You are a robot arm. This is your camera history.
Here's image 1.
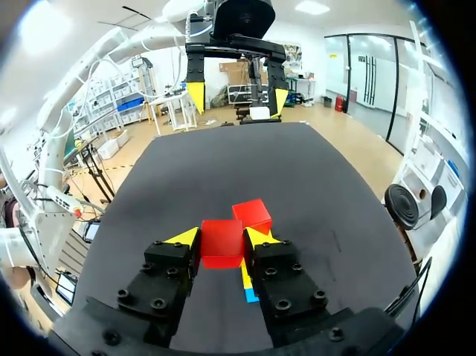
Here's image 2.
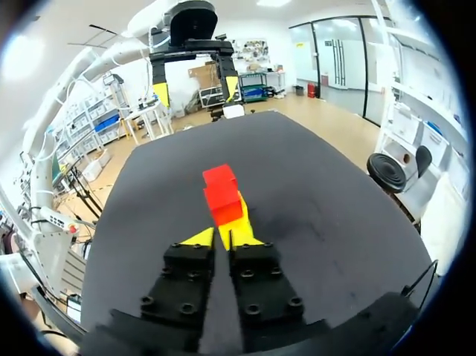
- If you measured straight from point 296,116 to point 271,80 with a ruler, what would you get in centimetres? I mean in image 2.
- That's roughly 202 centimeters.
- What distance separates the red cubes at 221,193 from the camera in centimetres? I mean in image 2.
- That's 15 centimeters.
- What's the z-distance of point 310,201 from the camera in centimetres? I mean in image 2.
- 26 centimeters or so.
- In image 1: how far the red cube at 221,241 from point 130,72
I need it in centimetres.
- ~487 centimeters
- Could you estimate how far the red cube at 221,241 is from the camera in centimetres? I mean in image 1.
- The camera is 9 centimeters from the red cube at 221,241.
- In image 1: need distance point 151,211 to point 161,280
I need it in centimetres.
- I get 28 centimeters.
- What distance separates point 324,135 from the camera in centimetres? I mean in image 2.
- Maybe 192 centimeters.
